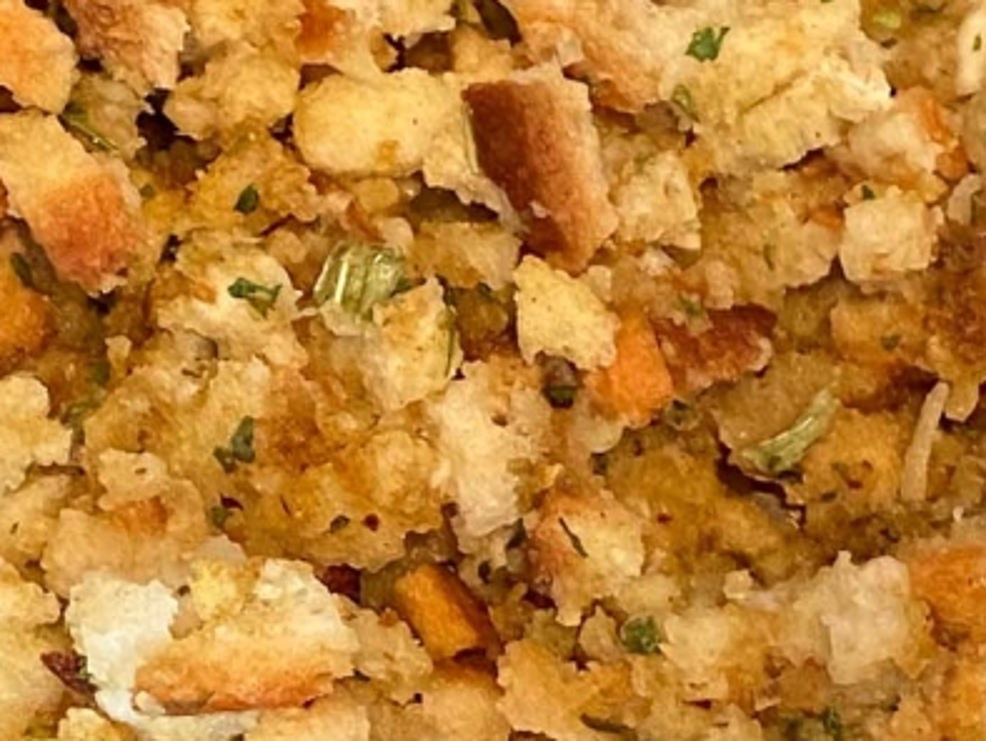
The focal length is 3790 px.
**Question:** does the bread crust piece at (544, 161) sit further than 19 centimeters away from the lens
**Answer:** yes

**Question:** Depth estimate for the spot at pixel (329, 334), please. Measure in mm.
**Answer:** around 315 millimeters

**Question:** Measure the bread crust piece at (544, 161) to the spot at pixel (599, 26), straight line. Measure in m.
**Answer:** around 0.014 meters

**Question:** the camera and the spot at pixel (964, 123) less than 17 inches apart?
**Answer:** yes

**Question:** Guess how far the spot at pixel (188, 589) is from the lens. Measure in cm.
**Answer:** around 30.1 centimeters

